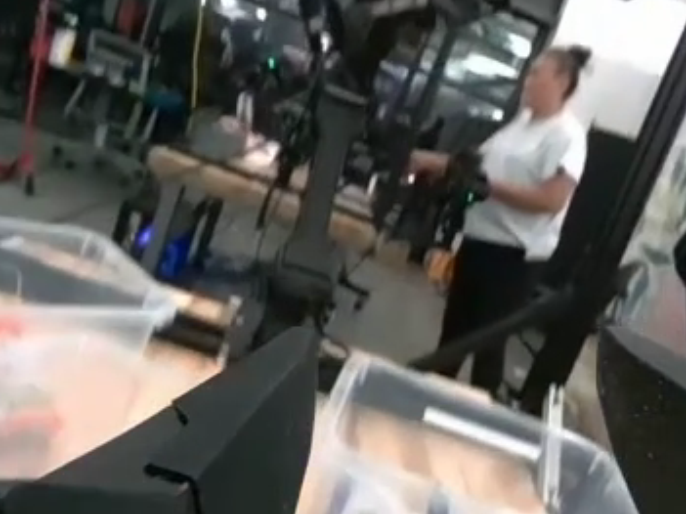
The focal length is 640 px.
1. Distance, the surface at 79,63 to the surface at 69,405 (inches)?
194.0 in
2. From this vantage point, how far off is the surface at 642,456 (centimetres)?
8.6 cm
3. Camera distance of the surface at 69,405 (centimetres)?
44.7 cm
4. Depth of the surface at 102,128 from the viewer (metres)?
4.945 m
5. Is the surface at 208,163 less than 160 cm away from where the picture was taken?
no
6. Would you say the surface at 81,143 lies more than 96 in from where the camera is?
yes
